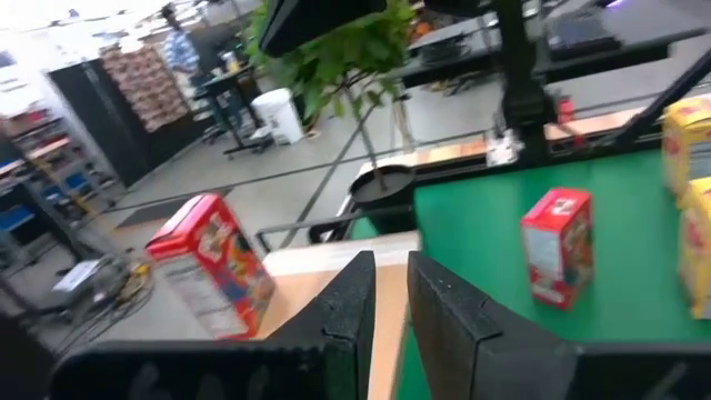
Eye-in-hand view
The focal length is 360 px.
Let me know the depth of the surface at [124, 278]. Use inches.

about 108.9 in

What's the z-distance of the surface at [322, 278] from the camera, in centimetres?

about 37.6 cm

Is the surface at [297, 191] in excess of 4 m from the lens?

no

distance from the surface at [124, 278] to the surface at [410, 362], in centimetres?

about 302.3 cm

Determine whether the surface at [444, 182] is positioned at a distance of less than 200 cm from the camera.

yes

